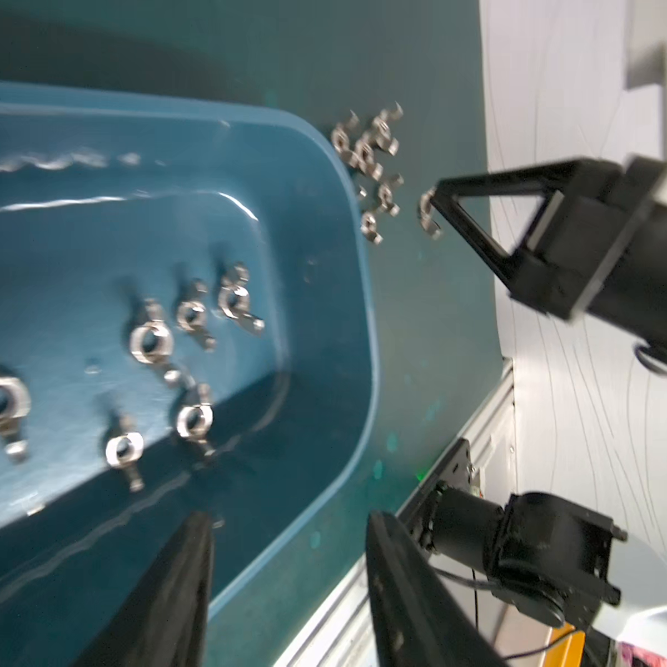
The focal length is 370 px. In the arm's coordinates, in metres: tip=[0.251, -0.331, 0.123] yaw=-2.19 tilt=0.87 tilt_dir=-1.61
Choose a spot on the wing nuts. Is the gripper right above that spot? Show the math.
Wing nuts: pixel (151, 339)
Where the gripper would land: (125, 435)
Offset right in the picture ≈ 0.013 m
Offset up in the picture ≈ 0.041 m
Picture right, in the arm's axes = (cos(yaw), sin(yaw)) = (cos(-2.19), sin(-2.19)) = (-0.580, -0.814)
Picture up, in the arm's axes = (-sin(yaw), cos(yaw)) = (0.814, -0.580)
Move = offset right * picture right + offset up * picture up = 0.013 * (-0.580, -0.814) + 0.041 * (0.814, -0.580) = (0.026, -0.034) m
Target = tip + move = (0.251, -0.331) + (0.026, -0.034) = (0.277, -0.365) m
Distance to move = sqrt(0.026^2 + (-0.034)^2) = 0.043 m
Lined up (within 0.02 m)? 0.043 >= 0.02, so no
